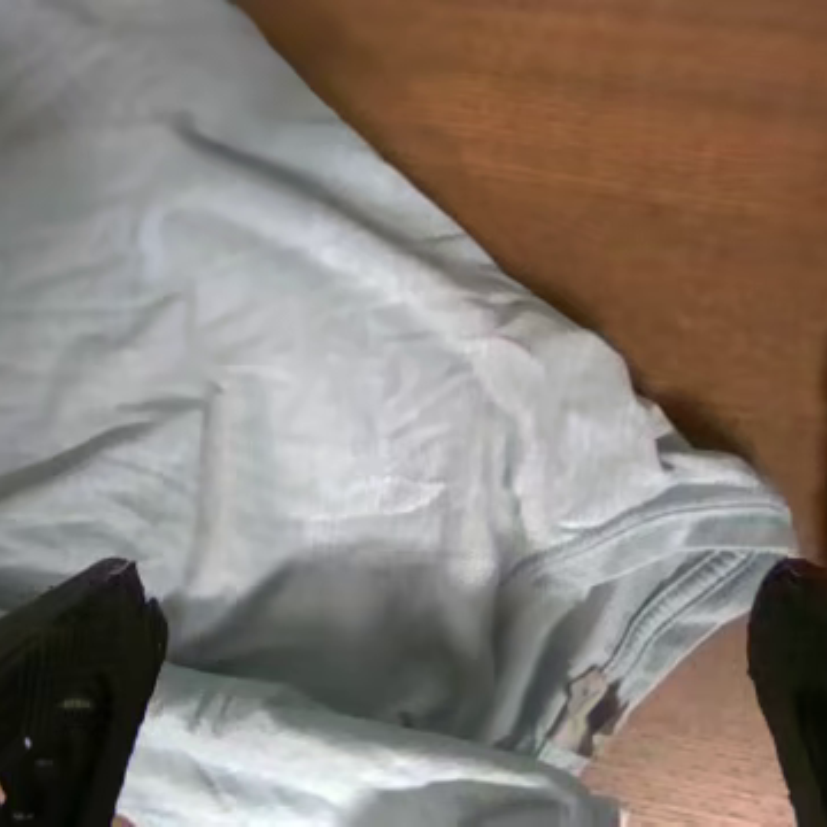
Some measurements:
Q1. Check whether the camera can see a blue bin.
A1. no

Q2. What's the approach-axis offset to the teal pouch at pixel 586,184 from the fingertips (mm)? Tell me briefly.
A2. I can't tell, because I don't see any teal pouch.

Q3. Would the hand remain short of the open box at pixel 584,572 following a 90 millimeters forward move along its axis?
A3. I can't spot any open box.

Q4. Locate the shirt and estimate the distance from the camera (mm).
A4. 136,345, 287 millimeters

